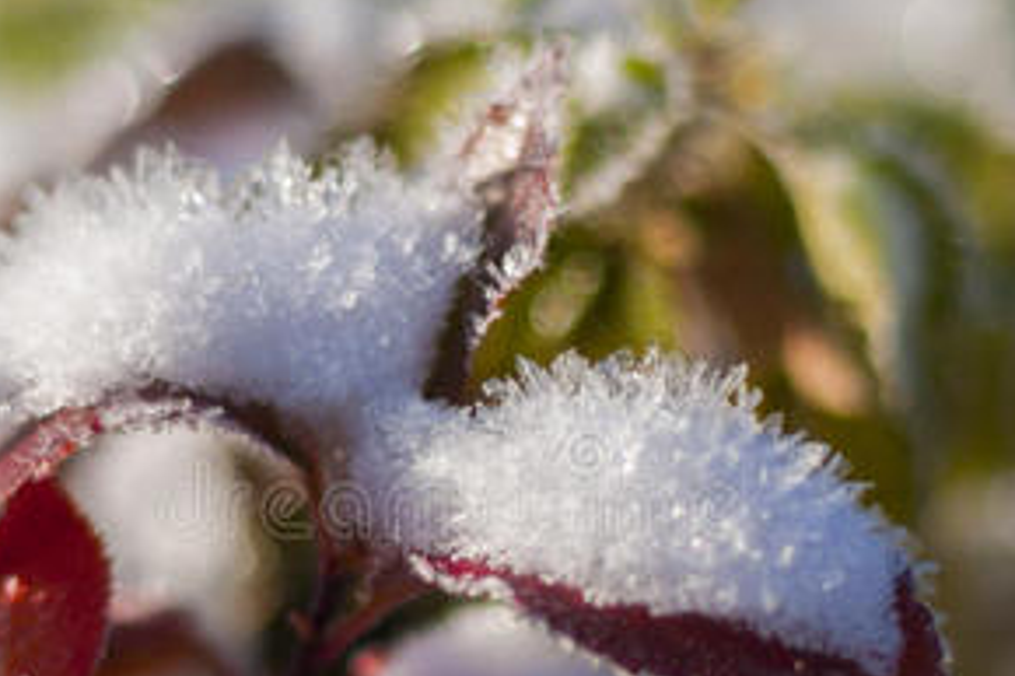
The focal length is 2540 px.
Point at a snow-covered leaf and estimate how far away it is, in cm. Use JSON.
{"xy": [670, 537], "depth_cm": 13.1}
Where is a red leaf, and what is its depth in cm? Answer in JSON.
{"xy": [740, 649], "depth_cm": 12.9}
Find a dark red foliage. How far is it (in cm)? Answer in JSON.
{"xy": [36, 600], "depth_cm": 14.7}
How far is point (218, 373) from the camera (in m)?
0.140
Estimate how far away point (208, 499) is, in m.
0.214
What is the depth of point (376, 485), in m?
0.140
